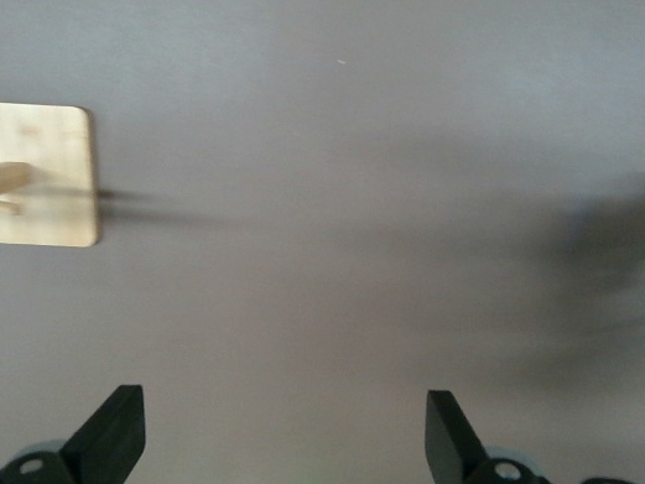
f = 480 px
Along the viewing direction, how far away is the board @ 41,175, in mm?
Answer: ~531 mm
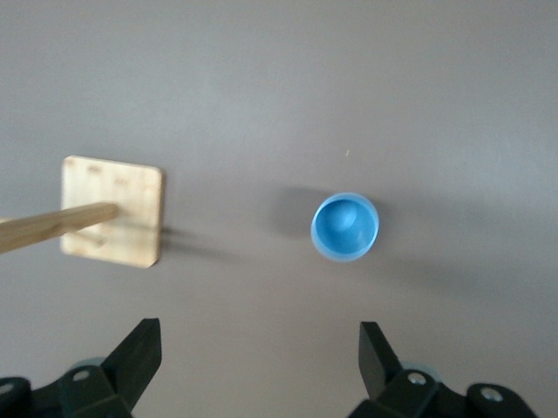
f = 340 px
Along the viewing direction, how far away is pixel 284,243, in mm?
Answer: ~528 mm
